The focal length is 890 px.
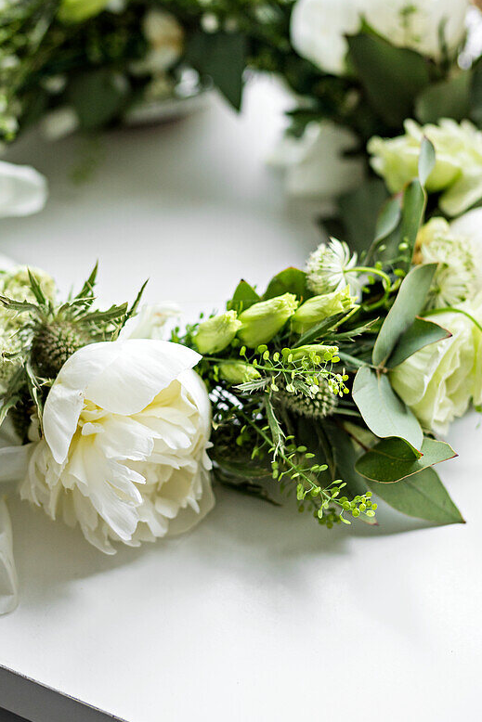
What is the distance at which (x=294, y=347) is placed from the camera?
1.70 ft

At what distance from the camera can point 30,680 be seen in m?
0.46

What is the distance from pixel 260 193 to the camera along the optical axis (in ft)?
2.74

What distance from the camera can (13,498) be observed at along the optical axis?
1.81 ft

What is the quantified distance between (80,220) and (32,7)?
0.21 metres

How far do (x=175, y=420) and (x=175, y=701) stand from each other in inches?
5.6

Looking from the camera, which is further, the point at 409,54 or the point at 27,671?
the point at 409,54

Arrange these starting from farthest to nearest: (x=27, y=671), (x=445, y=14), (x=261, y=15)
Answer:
(x=261, y=15)
(x=445, y=14)
(x=27, y=671)

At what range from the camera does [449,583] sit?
20.2 inches

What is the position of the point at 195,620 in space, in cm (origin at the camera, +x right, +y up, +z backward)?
(-3, -14, -49)

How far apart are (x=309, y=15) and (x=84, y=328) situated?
383 millimetres

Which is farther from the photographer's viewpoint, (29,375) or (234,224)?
(234,224)

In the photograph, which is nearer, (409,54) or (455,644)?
(455,644)

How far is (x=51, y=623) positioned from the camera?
19.2 inches

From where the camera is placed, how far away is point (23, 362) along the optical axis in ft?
1.60

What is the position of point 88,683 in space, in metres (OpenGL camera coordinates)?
(-0.08, -0.17, -0.46)

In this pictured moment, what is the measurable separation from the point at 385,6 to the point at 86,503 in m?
0.47

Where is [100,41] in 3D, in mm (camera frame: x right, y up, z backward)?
(-134, 305, -830)

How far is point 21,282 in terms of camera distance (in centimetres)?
56

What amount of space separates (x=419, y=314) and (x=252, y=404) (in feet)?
0.38

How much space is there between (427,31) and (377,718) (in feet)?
1.71

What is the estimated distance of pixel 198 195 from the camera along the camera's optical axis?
0.83m

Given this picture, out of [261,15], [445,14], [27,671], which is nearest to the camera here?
[27,671]
